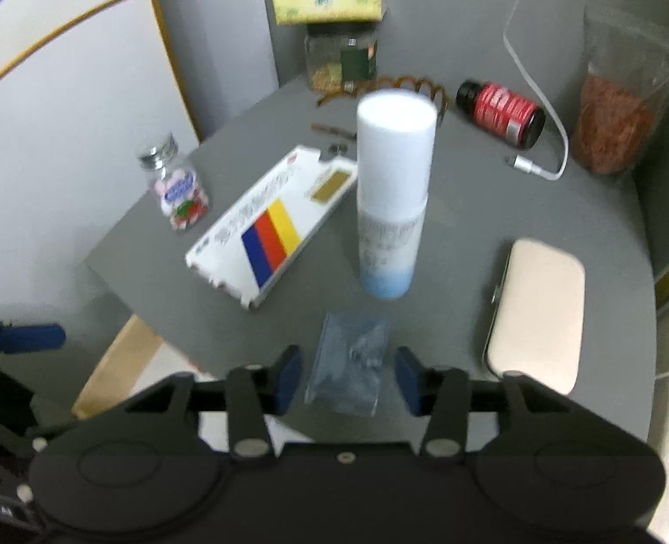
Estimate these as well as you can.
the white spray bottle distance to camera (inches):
5.2
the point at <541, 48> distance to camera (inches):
9.5
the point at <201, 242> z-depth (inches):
9.4
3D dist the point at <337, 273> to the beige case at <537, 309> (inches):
5.3
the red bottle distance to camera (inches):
10.7
